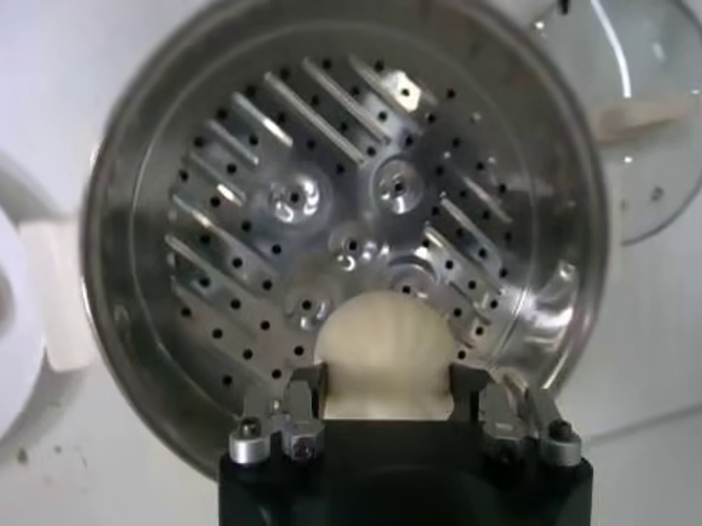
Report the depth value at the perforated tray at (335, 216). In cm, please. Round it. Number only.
32
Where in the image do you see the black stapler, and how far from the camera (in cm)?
Not in frame
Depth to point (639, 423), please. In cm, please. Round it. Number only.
58
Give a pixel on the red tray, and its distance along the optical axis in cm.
Not in view
